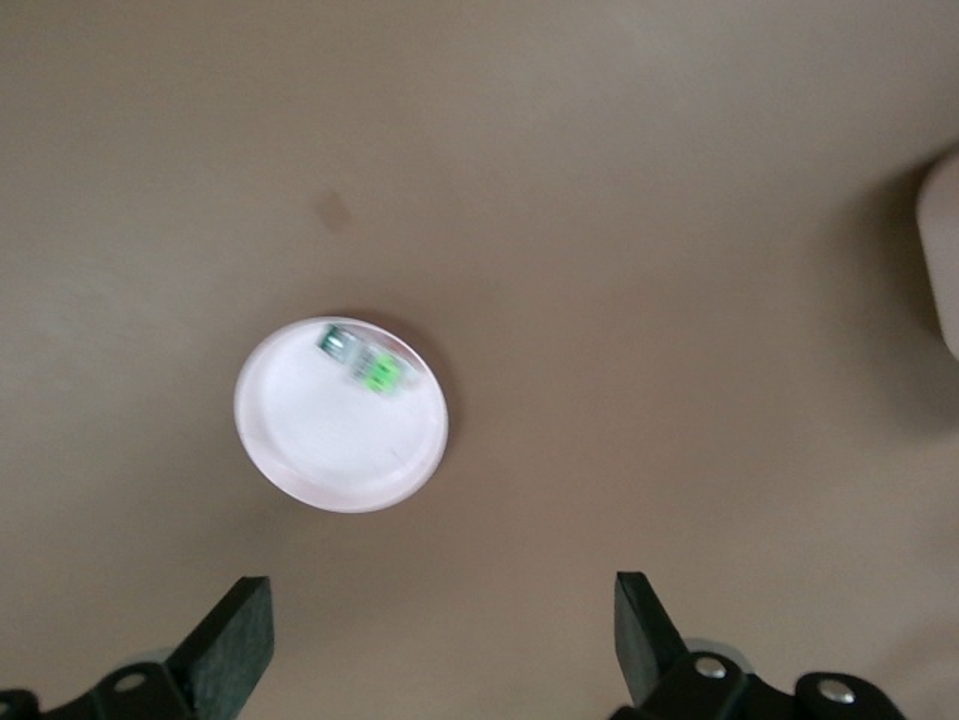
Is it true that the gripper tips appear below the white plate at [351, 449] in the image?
Yes.
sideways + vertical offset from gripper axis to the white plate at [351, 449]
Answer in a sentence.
You'd move 11.4 centimetres to the left and 4.8 centimetres down.
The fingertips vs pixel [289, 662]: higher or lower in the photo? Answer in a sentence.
The fingertips are higher in the photo.
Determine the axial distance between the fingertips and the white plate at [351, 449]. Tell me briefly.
Roughly 37.5 centimetres.
